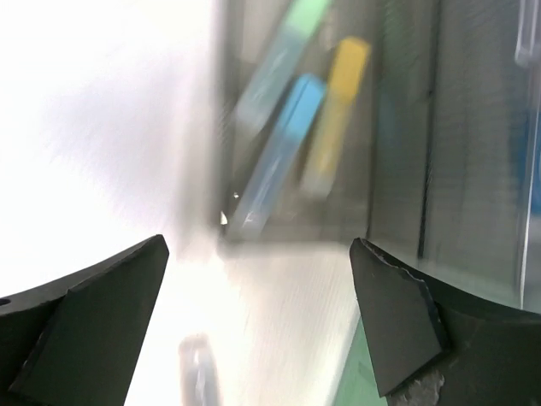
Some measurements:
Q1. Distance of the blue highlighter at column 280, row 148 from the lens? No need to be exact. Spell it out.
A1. twenty-five centimetres

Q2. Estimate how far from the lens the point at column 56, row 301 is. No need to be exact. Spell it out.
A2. eight centimetres

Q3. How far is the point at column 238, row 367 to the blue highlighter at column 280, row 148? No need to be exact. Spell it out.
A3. eighteen centimetres

